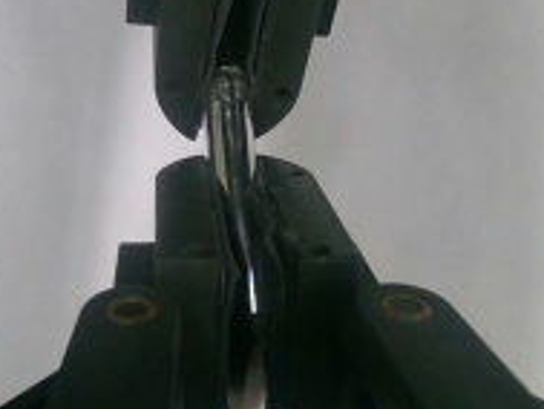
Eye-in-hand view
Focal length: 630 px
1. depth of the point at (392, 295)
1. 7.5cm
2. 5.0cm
1
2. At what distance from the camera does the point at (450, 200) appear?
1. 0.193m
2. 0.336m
1
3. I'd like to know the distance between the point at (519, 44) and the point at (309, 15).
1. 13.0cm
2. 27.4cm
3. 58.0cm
1
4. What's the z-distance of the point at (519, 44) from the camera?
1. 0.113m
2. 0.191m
2
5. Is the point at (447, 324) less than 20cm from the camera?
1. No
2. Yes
2
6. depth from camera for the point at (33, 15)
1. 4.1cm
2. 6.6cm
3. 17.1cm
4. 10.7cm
3
